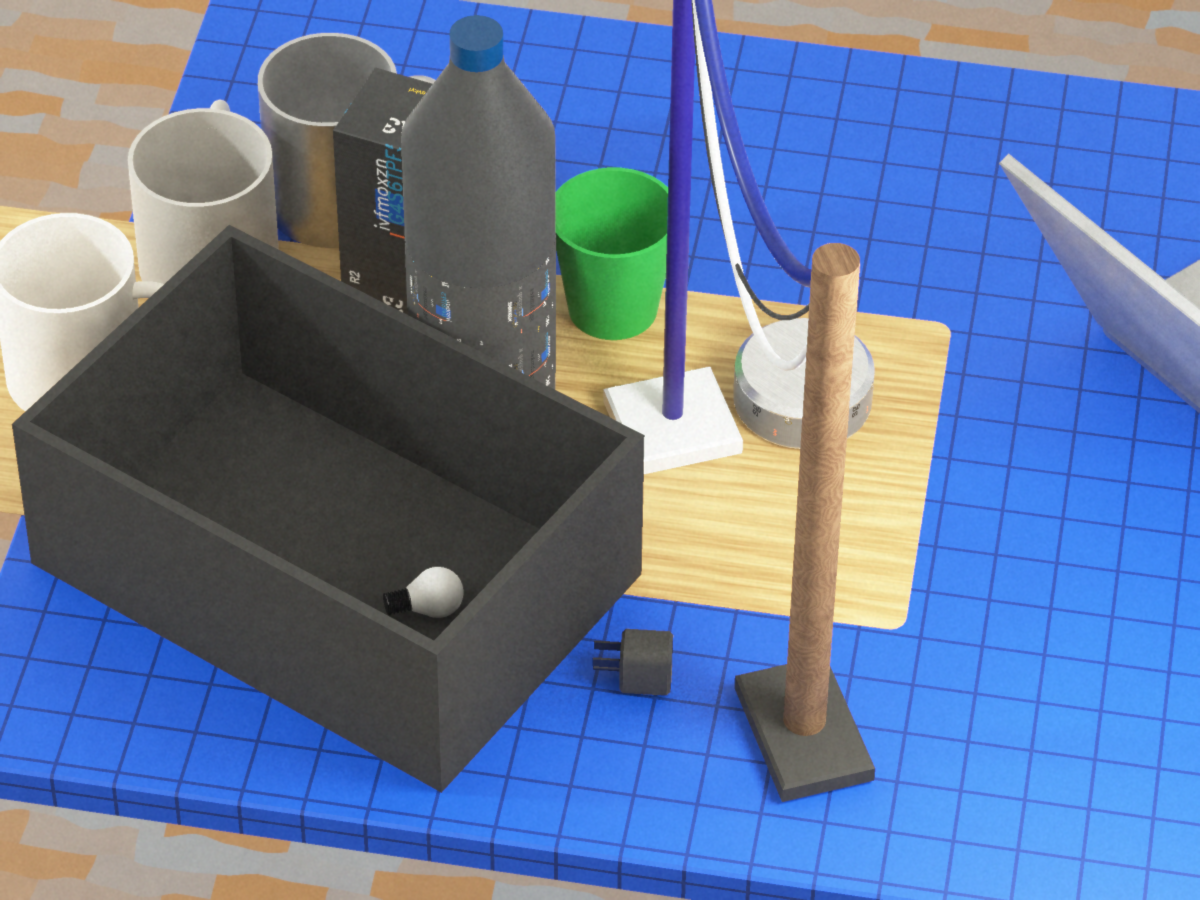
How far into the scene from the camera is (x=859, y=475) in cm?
250.3

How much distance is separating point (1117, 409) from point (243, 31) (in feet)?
2.146

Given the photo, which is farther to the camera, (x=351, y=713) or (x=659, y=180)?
(x=659, y=180)

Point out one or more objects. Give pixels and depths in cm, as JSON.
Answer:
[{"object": "mug", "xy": [61, 297], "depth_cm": 256.2}, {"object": "charger", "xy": [640, 661], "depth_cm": 236.0}]

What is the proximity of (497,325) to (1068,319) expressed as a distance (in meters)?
0.397

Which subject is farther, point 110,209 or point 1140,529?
point 110,209

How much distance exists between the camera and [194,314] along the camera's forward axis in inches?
97.30

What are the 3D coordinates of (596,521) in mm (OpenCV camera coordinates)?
(-2, 41, 2355)

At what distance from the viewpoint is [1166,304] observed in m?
2.337

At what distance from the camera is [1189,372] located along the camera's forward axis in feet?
8.072

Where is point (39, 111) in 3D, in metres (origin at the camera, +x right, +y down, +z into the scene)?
(-0.545, -0.329, 4.034)

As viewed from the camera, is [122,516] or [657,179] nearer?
[122,516]

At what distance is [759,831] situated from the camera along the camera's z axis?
7.607 ft

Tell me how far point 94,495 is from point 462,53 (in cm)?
32.9

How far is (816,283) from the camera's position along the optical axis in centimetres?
209.0

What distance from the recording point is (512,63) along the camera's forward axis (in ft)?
9.042

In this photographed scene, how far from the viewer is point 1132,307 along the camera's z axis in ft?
7.989

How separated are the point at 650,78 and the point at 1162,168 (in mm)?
342
